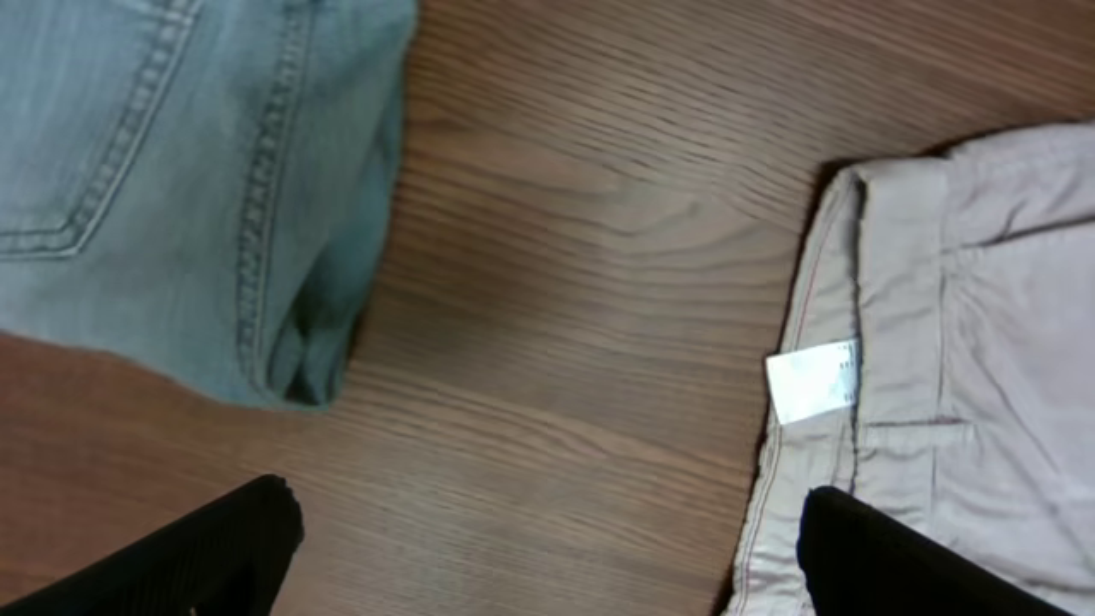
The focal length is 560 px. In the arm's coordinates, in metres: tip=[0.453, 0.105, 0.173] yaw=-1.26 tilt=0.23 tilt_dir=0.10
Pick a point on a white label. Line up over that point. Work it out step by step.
White label: pixel (811, 373)
Going straight down, the gripper lands at: (528, 296)
Gap right in the image ~ 0.145 m
Gap up in the image ~ -0.039 m
Image right, in the arm's axes = (cos(yaw), sin(yaw)) = (cos(-1.26), sin(-1.26)) = (0.306, -0.952)
Image up, in the arm's axes = (-sin(yaw), cos(yaw)) = (0.952, 0.306)
Move = gap right * image right + gap up * image up = 0.145 * (0.306, -0.952) + (-0.039) * (0.952, 0.306) = (0.007, -0.150) m
Goal = tip + move = (0.453, 0.105) + (0.007, -0.150) = (0.460, -0.045) m
Length of the move = sqrt(0.007**2 + (-0.150)**2) = 0.150 m
Lined up before the move (within 0.02 m)? 0.150 >= 0.02, so no
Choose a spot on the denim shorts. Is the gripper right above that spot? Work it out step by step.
Denim shorts: pixel (202, 112)
Going straight down, the gripper lands at: (528, 296)
Gap right in the image ~ -0.120 m
Gap up in the image ~ 0.078 m
Image right, in the arm's axes = (cos(yaw), sin(yaw)) = (cos(-1.26), sin(-1.26)) = (0.306, -0.952)
Image up, in the arm's axes = (-sin(yaw), cos(yaw)) = (0.952, 0.306)
Move = gap right * image right + gap up * image up = -0.120 * (0.306, -0.952) + 0.078 * (0.952, 0.306) = (0.038, 0.138) m
Goal = tip + move = (0.453, 0.105) + (0.038, 0.138) = (0.491, 0.243) m
Length of the move = sqrt(0.038**2 + 0.138**2) = 0.143 m
Lined up (within 0.02 m)? 0.143 >= 0.02, so no
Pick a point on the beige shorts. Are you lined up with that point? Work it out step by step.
Beige shorts: pixel (948, 266)
Going straight down, the gripper lands at: (528, 296)
Gap right in the image ~ 0.208 m
Gap up in the image ~ 0.017 m
Image right, in the arm's axes = (cos(yaw), sin(yaw)) = (cos(-1.26), sin(-1.26)) = (0.306, -0.952)
Image up, in the arm's axes = (-sin(yaw), cos(yaw)) = (0.952, 0.306)
Move = gap right * image right + gap up * image up = 0.208 * (0.306, -0.952) + 0.017 * (0.952, 0.306) = (0.080, -0.193) m
Goal = tip + move = (0.453, 0.105) + (0.080, -0.193) = (0.533, -0.088) m
Length of the move = sqrt(0.080**2 + (-0.193)**2) = 0.209 m
Lined up (within 0.02 m)? 0.209 >= 0.02, so no
